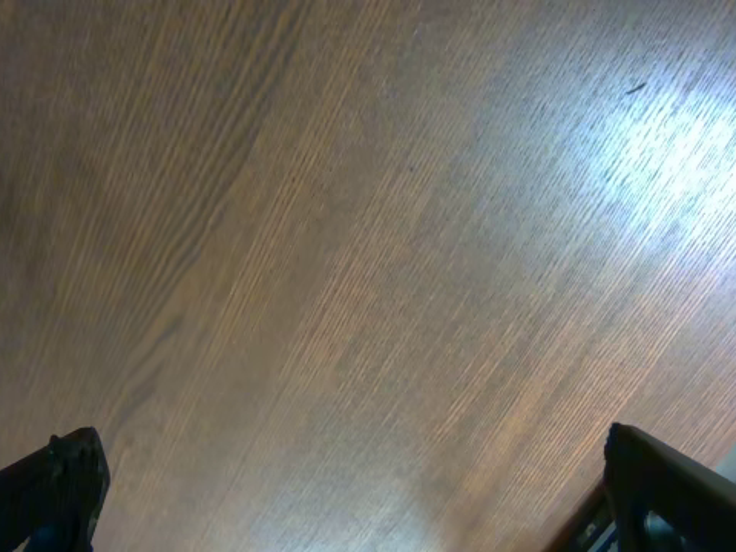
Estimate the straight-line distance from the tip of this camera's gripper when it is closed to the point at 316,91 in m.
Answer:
0.209

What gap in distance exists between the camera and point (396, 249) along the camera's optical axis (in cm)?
28.9

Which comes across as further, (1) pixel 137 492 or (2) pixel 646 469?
(1) pixel 137 492

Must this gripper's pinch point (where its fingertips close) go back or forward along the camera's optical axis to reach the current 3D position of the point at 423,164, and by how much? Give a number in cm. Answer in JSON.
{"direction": "forward", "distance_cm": 17.8}

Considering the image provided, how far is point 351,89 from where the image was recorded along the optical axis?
0.257 metres

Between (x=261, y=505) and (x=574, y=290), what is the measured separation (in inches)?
10.03

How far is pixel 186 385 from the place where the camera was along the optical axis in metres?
0.311

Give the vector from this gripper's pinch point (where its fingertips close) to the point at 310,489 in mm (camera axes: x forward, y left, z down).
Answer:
(250, 36, 115)

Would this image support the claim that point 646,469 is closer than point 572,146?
Yes

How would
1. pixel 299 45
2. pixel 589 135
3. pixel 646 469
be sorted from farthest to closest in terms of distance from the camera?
pixel 589 135, pixel 299 45, pixel 646 469

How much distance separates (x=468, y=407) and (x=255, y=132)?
8.49 inches

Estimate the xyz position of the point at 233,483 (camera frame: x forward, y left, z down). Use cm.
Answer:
(34.0, 9.3, 14.4)

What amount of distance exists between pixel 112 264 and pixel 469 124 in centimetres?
21.6

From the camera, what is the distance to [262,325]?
0.300 meters

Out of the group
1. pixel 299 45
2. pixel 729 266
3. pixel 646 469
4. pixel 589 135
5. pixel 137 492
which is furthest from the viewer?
pixel 137 492

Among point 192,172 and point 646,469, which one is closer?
point 646,469

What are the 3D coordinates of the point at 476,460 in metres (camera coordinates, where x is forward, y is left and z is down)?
(0.345, -0.074, 0.127)

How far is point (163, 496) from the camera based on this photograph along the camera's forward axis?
0.340m

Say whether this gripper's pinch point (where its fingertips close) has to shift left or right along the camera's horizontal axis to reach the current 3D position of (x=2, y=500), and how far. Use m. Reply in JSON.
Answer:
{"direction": "left", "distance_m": 0.047}

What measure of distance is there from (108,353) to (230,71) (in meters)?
0.185

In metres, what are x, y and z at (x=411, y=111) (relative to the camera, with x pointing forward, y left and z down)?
(0.263, -0.023, -0.087)

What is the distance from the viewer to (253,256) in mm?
285

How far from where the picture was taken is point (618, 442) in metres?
0.089

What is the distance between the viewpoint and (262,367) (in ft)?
1.017

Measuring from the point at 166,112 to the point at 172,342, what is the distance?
136 millimetres

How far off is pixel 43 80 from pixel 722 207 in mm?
378

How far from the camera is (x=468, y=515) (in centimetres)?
36.1
